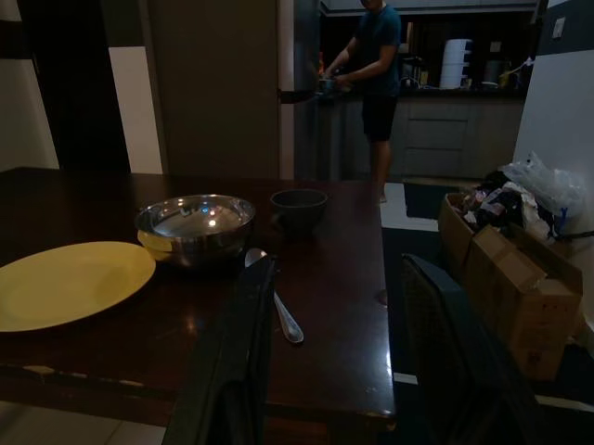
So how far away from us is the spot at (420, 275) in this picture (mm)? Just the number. 92
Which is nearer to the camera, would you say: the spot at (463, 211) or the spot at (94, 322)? spot at (94, 322)
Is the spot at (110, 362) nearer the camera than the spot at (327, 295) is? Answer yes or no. yes
